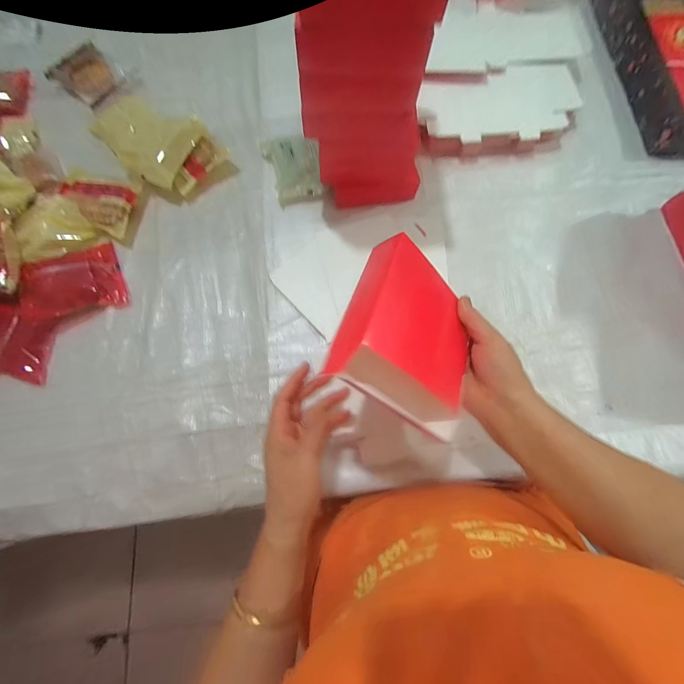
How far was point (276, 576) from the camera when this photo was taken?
0.291 m

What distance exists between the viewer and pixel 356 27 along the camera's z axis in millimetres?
295

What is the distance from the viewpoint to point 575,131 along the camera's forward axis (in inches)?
21.91

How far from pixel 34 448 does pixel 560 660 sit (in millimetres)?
568

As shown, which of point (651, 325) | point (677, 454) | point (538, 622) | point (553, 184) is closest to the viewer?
point (538, 622)

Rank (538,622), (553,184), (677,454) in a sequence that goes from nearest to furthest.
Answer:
(538,622) < (677,454) < (553,184)

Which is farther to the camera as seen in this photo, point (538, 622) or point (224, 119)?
point (224, 119)

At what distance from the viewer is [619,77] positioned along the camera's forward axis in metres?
0.590

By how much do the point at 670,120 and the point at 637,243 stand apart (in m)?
0.211

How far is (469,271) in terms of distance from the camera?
1.622 ft

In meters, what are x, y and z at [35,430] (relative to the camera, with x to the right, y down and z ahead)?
(-0.408, 0.118, 0.429)

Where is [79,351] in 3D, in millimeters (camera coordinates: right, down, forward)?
(-378, 13, 463)

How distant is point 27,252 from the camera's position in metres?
0.464

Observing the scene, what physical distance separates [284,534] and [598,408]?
43.9cm

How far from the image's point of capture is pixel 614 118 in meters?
0.568

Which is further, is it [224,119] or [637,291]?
[224,119]

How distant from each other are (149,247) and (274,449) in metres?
0.383

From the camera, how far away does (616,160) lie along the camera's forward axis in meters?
0.552

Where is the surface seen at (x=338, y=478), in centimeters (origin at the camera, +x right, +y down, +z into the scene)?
(-0.4, 17.4, 41.0)

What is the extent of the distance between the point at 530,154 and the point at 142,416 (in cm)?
74.4

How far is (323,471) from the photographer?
1.348 ft

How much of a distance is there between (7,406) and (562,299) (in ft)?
2.637

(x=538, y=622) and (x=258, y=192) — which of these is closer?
(x=538, y=622)
